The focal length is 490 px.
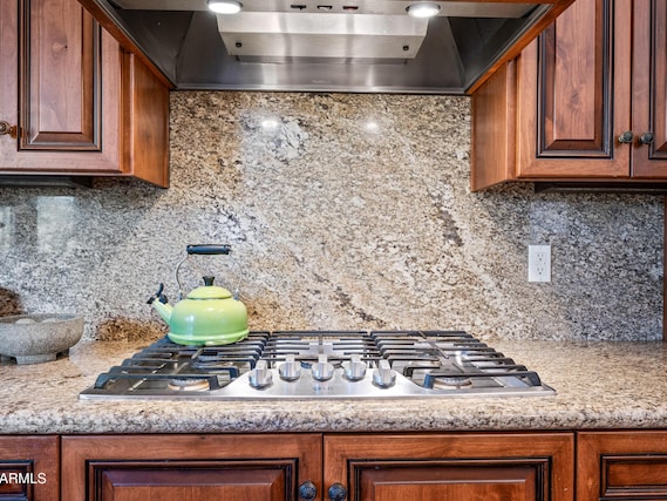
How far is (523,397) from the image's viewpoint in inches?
40.2

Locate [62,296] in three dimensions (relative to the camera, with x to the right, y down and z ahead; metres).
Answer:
(-0.89, 0.15, 1.62)

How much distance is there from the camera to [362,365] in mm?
1112

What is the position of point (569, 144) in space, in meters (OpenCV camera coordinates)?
(0.63, -0.28, 1.31)

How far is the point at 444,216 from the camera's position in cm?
166

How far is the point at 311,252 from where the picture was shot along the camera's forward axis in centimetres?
165

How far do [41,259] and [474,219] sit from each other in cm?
144

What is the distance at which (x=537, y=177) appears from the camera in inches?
52.2

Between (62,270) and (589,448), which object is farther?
(62,270)

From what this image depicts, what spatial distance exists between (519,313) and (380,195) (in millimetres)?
625

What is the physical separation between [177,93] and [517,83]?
1.06m

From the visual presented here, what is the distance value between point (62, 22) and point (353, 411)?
122 centimetres

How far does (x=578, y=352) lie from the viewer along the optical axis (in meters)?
1.47

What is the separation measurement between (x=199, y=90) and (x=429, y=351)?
43.4 inches

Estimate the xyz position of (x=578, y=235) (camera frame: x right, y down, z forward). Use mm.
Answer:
(836, -52, 1668)

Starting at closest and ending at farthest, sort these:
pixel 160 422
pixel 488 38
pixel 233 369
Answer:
pixel 160 422, pixel 233 369, pixel 488 38

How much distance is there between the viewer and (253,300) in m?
1.65

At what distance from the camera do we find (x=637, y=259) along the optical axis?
1669 mm

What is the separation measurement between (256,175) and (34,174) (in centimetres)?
63

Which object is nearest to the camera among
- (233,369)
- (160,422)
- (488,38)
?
(160,422)

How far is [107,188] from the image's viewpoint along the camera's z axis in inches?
63.8

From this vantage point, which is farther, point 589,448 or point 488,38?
point 488,38

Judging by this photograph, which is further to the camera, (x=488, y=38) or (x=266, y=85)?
(x=266, y=85)
